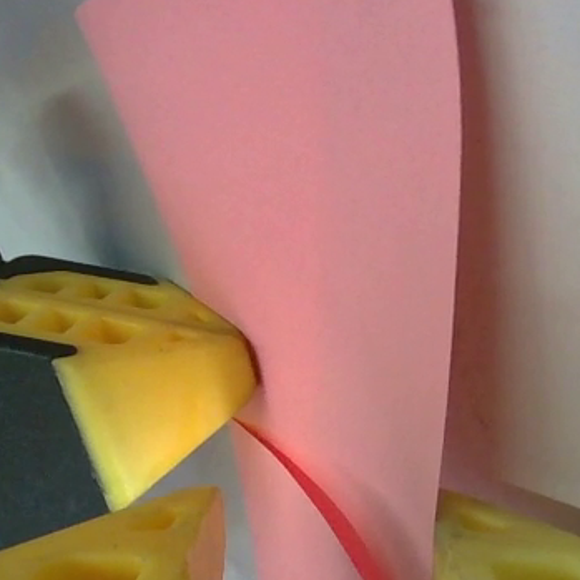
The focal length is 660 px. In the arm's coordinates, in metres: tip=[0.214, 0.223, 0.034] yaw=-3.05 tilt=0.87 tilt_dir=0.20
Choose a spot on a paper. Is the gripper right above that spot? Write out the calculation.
Paper: pixel (275, 55)
Spot straight below the gripper: (403, 457)
Error right in the image ≈ -0.037 m
Error up in the image ≈ 0.056 m
Image right, in the arm's axes = (cos(yaw), sin(yaw)) = (cos(-3.05), sin(-3.05)) = (-0.996, -0.091)
Image up, in the arm's axes = (-sin(yaw), cos(yaw)) = (0.091, -0.996)
Move = error right · image right + error up · image up = -0.037 · (-0.996, -0.091) + 0.056 · (0.091, -0.996) = (0.042, -0.052) m
New position = tip + move = (0.214, 0.223) + (0.042, -0.052) = (0.256, 0.171) m
Distance to move = √(0.042² + (-0.052)²) = 0.067 m
Lined up (within 0.02 m)? 0.067 ≥ 0.02, so no
